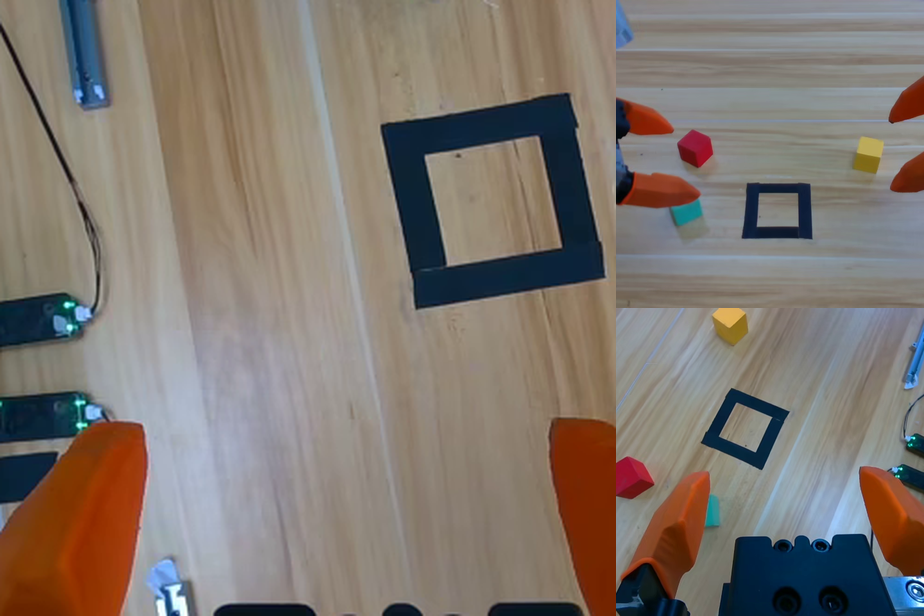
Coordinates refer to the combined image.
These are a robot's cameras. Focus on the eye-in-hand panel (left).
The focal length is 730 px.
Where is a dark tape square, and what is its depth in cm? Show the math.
Pixel: (492, 197)
Endpoints: (402, 217), (587, 185)
Size in pixels = sqrt((587 - 402)**2 + (217 - 185)**2) = 188 px
Real size ~ 10.0 cm
Distance = focal length * real size / size in pixels = 730 * 10.0 / 188 = 38.8 cm
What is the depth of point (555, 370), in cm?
38.3
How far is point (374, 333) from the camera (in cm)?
38.5
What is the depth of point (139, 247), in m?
0.39
